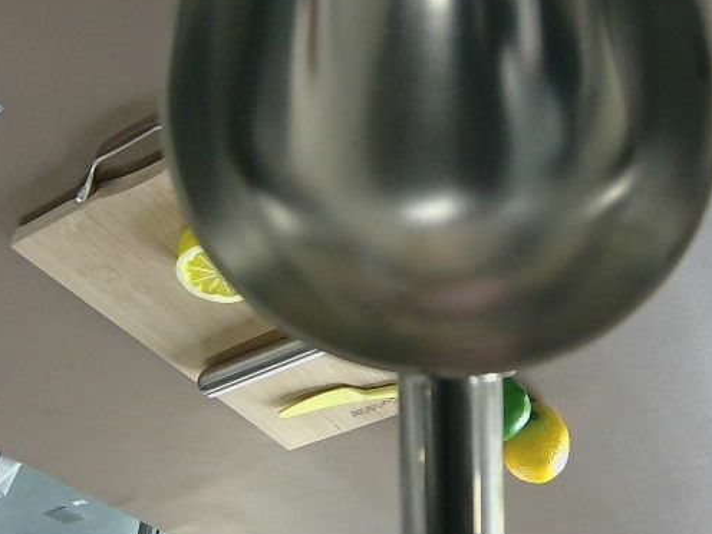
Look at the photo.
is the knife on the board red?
no, it's yellow

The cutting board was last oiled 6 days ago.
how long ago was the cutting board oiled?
6 days ago

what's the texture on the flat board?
light wood grain

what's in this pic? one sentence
A big blurry metal scoop-like object fills the foreground, with a wooden board, citrus fruit and a yellow knife on a grey-brown surface behind it.

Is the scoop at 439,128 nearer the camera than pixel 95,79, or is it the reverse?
scoop at 439,128

